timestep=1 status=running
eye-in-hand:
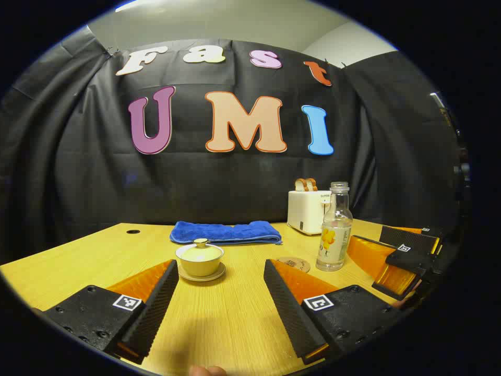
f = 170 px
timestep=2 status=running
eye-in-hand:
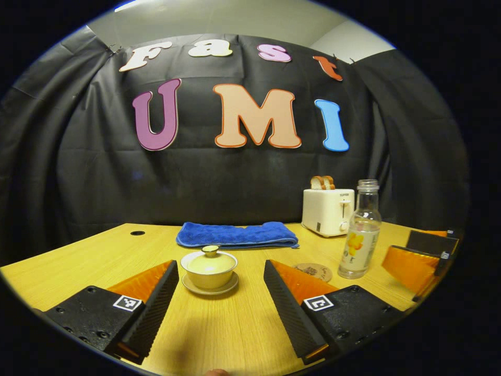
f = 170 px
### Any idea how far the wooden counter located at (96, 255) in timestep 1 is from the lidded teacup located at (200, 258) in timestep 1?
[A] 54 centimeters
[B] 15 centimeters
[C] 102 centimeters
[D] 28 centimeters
D

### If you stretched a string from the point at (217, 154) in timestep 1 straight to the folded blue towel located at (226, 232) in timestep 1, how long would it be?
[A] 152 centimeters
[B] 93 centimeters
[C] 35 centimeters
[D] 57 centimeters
C

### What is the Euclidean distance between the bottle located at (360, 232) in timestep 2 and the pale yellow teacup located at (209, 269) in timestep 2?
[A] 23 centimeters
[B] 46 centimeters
A

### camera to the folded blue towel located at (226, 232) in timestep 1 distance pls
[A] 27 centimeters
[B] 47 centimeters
B

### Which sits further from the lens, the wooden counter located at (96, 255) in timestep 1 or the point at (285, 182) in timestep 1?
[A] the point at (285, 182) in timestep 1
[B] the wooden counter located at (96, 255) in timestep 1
A

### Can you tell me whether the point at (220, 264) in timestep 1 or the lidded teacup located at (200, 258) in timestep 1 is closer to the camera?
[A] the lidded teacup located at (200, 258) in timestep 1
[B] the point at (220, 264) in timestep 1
A

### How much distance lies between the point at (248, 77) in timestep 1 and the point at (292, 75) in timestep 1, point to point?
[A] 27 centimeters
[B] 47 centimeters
A

